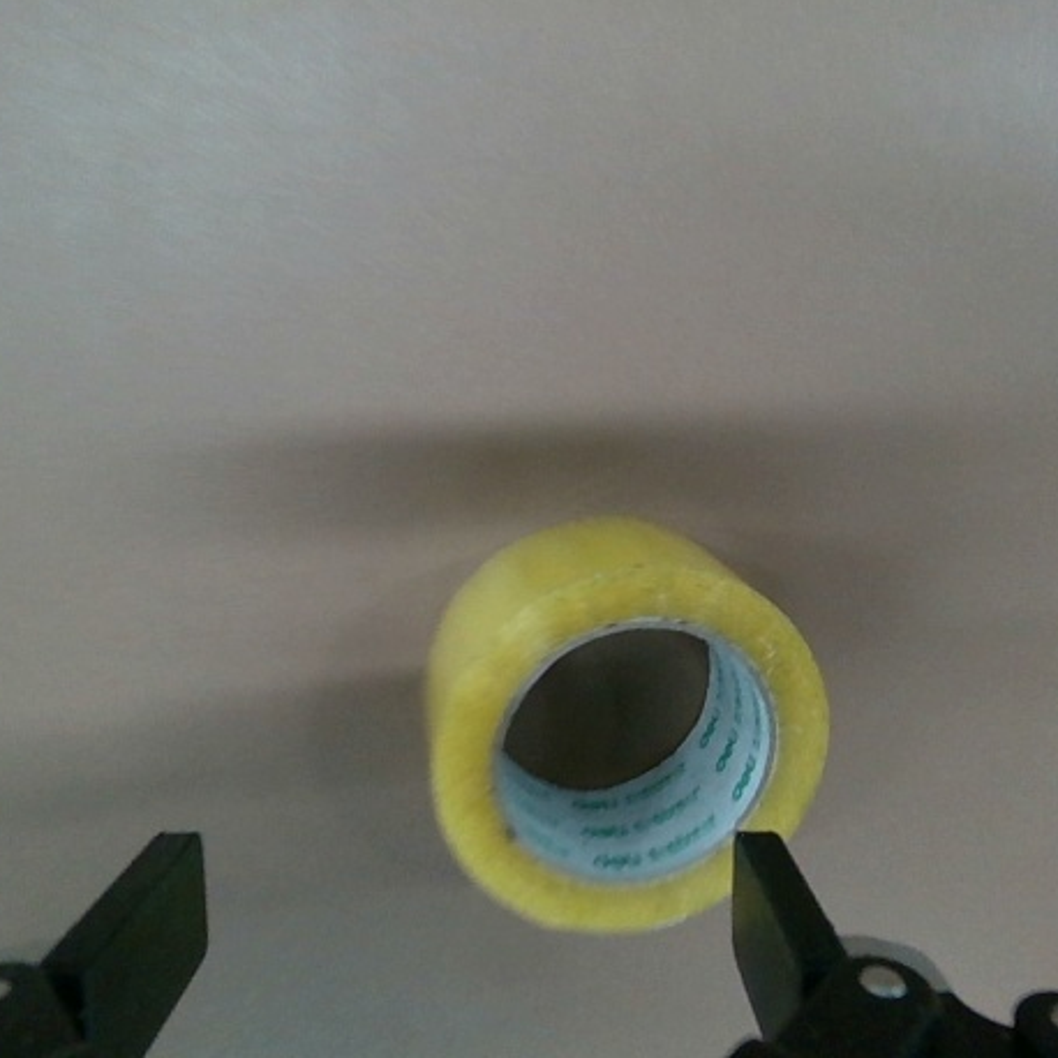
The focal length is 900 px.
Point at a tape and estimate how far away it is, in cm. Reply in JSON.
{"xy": [629, 705], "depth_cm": 29.4}
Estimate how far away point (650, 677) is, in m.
0.293
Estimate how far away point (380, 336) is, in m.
0.255
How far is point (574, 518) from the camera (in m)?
0.275
